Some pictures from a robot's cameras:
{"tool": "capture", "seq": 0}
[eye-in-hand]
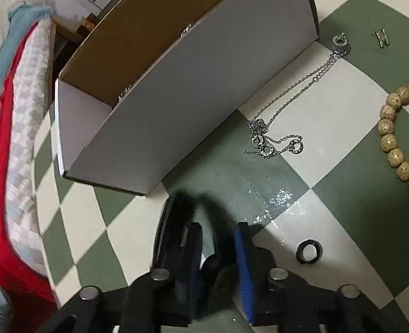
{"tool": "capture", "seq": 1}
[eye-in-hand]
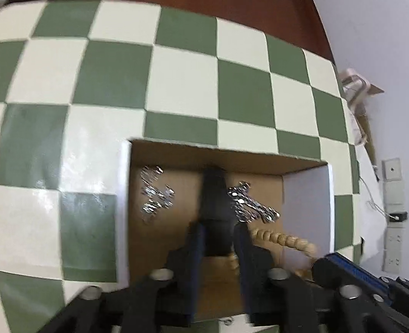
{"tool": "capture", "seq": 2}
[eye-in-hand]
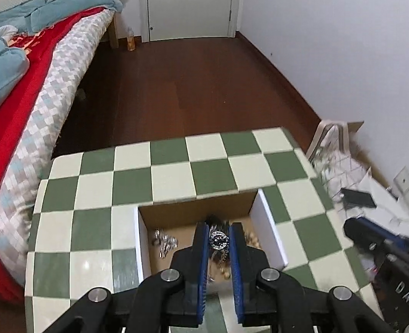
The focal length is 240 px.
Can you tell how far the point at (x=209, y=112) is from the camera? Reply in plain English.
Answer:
The depth is 128.2 cm.
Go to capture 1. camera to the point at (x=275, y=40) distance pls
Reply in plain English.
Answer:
Somewhere near 29.7 cm.
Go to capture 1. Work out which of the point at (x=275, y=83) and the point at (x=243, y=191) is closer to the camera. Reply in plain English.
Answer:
The point at (x=243, y=191) is nearer.
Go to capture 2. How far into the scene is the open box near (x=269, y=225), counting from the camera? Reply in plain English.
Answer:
Close to 30.0 cm.
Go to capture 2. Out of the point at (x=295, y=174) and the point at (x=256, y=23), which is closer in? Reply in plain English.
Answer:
The nearer one is the point at (x=295, y=174).
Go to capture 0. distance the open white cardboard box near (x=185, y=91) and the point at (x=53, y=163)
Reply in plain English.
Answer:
Around 27.1 cm, point to point.
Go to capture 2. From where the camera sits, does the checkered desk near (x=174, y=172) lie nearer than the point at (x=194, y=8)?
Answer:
yep
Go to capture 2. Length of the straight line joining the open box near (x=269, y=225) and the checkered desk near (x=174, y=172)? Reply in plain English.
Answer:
Approximately 20.9 cm.
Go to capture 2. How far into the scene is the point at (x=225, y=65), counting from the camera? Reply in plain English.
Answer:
Estimated at 169.0 cm.
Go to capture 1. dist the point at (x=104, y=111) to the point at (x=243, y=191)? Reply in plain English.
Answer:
Looks like 15.7 cm.
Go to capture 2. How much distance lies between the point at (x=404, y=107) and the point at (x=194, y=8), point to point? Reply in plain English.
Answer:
193.8 cm or so.
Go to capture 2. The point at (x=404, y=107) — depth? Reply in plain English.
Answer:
Somewhere near 61.4 cm.
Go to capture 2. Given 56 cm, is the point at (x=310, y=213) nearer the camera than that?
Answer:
yep
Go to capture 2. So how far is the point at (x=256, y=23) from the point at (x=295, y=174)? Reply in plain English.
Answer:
Around 174.6 cm, point to point.
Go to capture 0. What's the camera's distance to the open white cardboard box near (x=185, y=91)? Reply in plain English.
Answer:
Maybe 12.0 cm.
